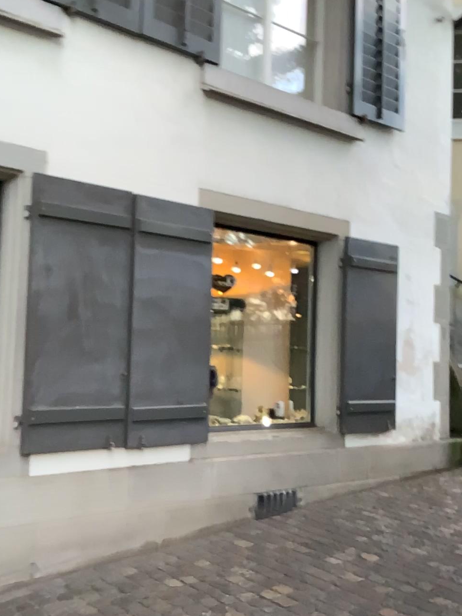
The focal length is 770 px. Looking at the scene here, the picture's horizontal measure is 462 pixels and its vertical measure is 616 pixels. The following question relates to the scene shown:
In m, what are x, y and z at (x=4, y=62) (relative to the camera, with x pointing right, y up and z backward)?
(-1.16, 1.26, -3.87)

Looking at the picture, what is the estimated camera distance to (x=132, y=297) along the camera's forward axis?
434 cm

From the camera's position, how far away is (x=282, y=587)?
3775 millimetres

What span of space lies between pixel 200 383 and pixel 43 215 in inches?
56.4

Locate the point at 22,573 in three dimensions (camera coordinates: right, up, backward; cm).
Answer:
(-105, -133, -386)

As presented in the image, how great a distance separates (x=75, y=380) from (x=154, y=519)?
994mm

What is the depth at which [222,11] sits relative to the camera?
490cm

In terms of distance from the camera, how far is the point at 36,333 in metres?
3.96

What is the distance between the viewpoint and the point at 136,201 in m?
4.36

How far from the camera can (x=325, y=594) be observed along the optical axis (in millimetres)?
3701

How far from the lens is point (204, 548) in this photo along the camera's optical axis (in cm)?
432

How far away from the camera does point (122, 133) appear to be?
14.3ft

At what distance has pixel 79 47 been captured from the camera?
165 inches

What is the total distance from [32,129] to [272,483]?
266 centimetres

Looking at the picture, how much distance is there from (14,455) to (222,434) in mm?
1539

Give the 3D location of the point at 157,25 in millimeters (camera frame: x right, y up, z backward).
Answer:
(-434, 1670, -4501)
